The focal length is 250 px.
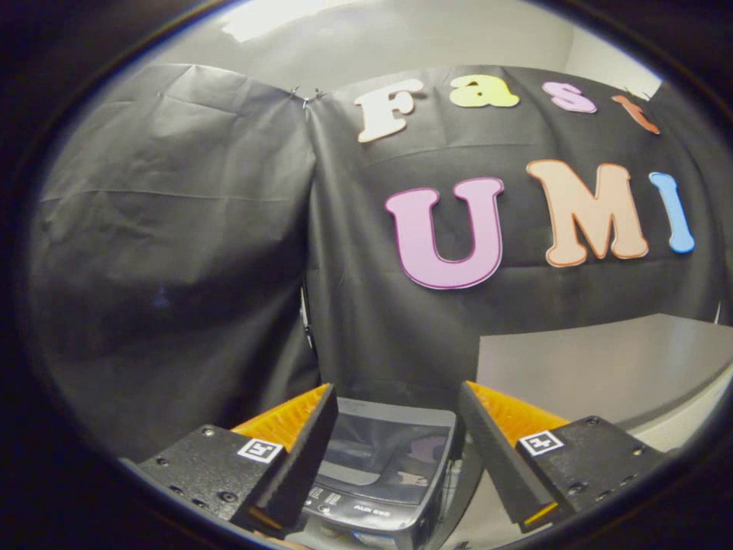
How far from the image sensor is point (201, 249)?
19.55 inches

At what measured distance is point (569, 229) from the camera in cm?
31.2

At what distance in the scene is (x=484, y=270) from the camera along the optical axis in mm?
374

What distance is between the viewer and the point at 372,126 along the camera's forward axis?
480mm

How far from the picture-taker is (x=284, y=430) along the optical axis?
87 mm

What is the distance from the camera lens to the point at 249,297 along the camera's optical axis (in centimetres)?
58.3

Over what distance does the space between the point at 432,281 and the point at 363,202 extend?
0.744 ft

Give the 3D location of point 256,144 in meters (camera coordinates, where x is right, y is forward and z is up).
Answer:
(-0.351, 0.617, 0.456)

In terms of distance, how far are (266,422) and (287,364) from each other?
541mm

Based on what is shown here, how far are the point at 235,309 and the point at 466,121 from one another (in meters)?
0.726

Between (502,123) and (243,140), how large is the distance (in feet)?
2.282

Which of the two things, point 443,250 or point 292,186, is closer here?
point 443,250

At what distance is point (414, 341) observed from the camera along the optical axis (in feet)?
1.408

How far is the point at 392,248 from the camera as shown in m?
0.458

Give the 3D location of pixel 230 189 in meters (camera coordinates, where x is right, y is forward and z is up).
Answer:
(-0.367, 0.555, 0.257)

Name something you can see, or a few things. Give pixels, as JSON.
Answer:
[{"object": "grey desk", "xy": [608, 367]}, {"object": "washing machine", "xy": [382, 478]}]

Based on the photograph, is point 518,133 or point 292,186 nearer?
point 518,133
